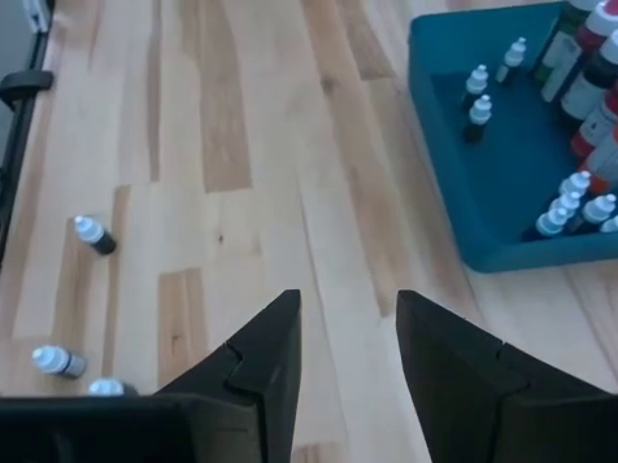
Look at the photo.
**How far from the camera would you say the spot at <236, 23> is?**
0.523 meters

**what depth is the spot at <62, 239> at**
0.385 meters

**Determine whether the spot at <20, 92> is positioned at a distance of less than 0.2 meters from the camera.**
no

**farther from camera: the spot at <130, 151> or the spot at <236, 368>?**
the spot at <130, 151>

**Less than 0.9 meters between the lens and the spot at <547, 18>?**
yes

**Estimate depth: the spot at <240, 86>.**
0.469 meters

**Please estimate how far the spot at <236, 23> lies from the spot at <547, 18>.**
0.346 meters

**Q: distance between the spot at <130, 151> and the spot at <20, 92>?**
0.172 meters

